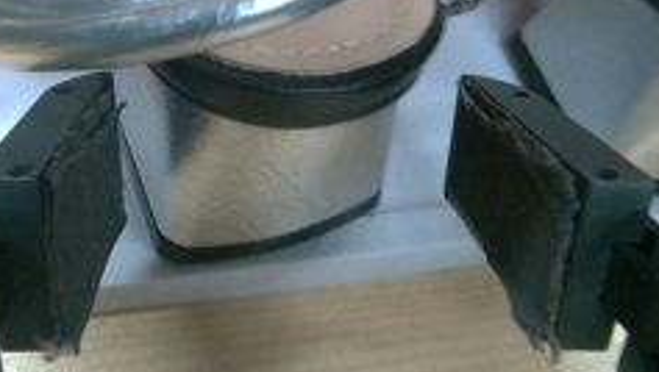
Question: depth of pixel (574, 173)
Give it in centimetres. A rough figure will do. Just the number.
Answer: 8

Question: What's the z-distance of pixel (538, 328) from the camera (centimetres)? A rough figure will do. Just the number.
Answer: 9

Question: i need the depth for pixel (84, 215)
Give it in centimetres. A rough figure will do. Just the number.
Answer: 8

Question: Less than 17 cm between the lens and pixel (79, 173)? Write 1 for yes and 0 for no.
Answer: 1

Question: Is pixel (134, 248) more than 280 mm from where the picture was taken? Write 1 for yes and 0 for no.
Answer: 0

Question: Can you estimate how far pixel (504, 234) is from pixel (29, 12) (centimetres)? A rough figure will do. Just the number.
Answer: 7

